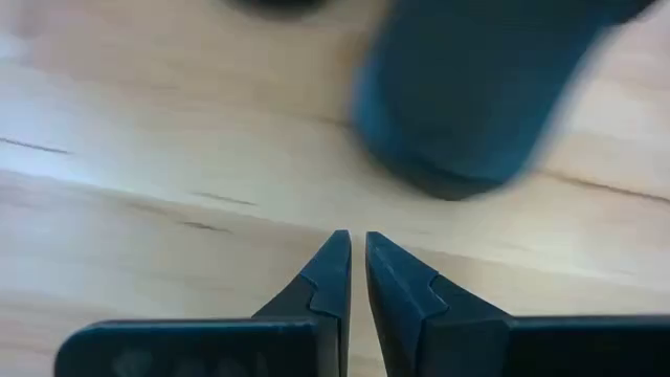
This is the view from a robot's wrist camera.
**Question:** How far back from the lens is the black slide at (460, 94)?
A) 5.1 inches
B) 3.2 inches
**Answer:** A

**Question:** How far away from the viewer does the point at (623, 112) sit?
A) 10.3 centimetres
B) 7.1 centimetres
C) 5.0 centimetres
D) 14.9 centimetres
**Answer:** D

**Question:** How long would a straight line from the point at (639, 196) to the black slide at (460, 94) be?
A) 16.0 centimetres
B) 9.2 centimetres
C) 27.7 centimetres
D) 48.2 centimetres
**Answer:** B

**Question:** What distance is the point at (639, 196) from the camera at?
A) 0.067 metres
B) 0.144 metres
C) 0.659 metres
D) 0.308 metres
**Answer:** B

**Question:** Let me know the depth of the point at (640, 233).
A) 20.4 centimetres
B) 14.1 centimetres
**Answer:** B

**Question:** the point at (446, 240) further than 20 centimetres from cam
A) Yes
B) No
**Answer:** B

